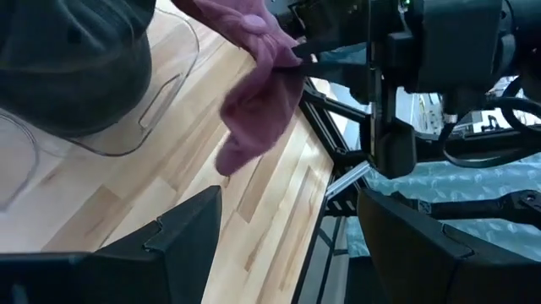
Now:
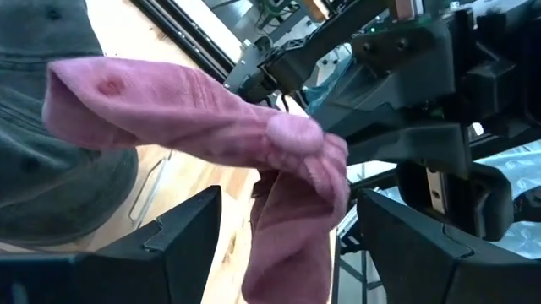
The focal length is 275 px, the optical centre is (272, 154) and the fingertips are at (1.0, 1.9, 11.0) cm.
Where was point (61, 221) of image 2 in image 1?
[73, 111]
